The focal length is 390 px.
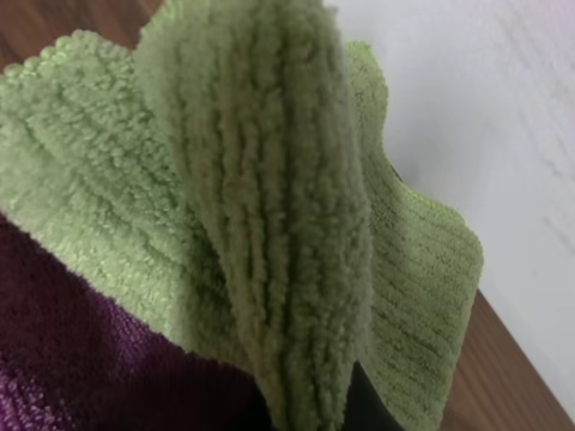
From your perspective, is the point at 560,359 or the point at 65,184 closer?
the point at 65,184

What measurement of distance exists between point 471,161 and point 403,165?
0.05 metres

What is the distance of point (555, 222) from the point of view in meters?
0.25

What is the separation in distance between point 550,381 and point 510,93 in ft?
0.72

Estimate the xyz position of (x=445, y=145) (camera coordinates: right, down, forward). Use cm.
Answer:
(10.7, -4.8, 25.9)

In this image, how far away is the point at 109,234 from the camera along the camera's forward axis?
0.267ft

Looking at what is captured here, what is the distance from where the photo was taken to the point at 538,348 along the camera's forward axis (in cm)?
28.7

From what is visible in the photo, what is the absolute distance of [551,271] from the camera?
0.26 meters

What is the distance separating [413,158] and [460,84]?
2.25 inches

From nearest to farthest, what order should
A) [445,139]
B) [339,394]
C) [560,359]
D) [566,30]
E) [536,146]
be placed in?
[339,394] → [566,30] → [536,146] → [445,139] → [560,359]

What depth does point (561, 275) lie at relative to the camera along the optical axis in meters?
0.26

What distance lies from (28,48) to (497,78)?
0.24 m

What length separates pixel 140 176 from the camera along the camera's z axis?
8.1 centimetres

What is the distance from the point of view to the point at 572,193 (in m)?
0.23

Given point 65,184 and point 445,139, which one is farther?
point 445,139

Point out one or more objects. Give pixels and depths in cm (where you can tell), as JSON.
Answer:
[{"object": "white wall", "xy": [572, 156], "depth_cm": 22.1}, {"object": "green cloth", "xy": [282, 205]}, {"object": "purple cloth", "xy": [31, 335]}]

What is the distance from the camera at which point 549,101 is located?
21.4cm

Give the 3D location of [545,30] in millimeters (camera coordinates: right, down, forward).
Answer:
(138, -99, 198)
